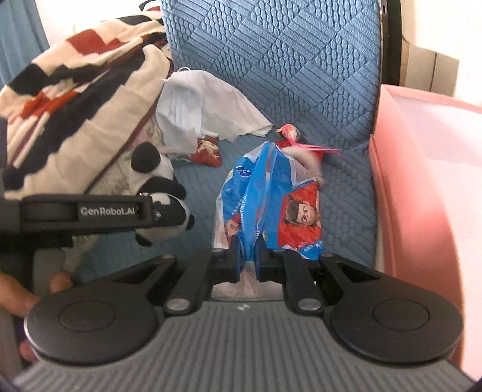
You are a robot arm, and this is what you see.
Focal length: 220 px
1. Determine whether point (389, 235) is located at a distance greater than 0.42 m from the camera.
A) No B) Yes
A) No
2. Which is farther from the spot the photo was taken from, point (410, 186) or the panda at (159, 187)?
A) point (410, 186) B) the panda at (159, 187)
B) the panda at (159, 187)
